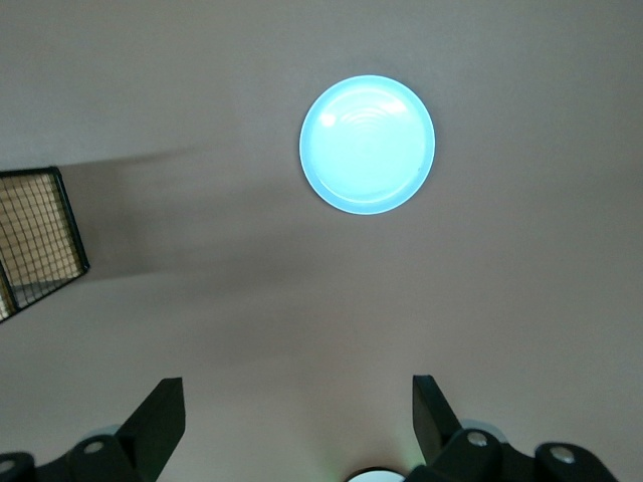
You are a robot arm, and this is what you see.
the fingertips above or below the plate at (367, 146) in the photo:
below
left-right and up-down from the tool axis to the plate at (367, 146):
right by 7 centimeters and up by 15 centimeters
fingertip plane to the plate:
40 centimeters
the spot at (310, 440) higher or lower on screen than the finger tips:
lower
